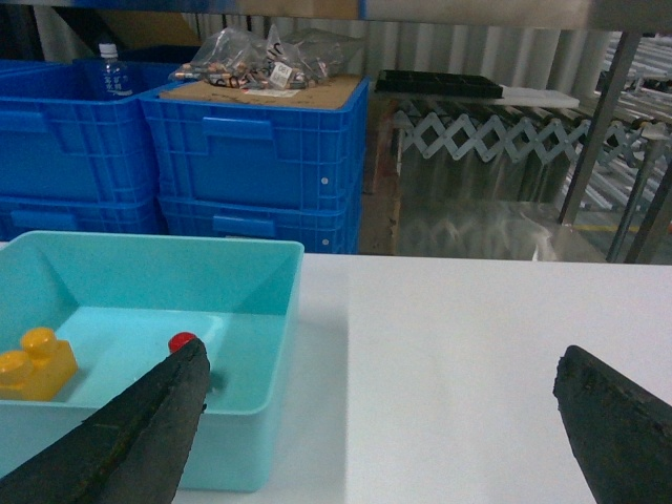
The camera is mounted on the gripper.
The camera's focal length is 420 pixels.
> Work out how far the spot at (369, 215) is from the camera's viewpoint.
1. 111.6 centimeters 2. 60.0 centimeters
1. 111.6 centimeters
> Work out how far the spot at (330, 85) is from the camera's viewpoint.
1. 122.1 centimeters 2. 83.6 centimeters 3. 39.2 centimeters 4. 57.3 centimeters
2. 83.6 centimeters
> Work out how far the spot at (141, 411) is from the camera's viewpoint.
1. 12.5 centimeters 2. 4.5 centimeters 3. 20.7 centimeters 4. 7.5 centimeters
4. 7.5 centimeters
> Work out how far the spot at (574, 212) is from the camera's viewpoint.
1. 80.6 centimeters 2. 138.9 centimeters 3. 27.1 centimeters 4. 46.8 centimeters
2. 138.9 centimeters
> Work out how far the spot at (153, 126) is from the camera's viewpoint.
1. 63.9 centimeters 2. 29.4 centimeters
1. 63.9 centimeters
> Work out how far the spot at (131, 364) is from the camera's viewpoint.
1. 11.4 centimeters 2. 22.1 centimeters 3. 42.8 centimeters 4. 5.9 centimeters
3. 42.8 centimeters
